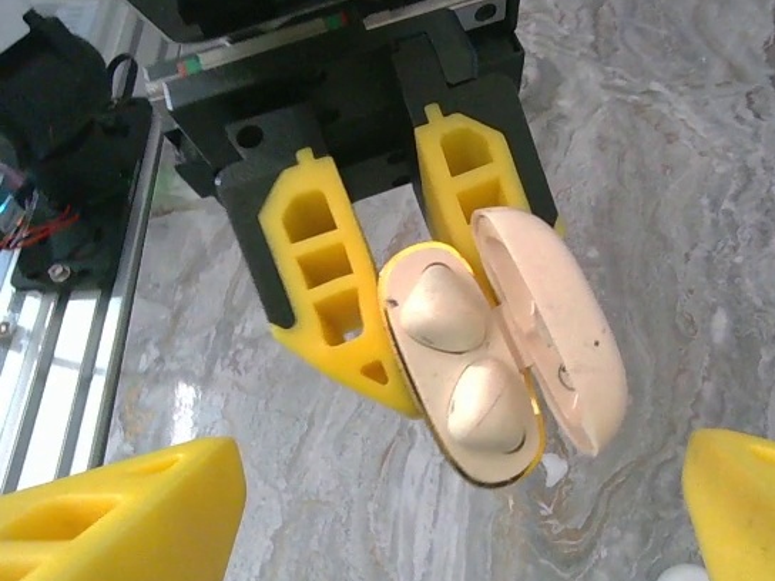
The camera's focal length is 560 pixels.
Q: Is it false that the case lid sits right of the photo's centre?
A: No.
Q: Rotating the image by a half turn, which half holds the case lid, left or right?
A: Left.
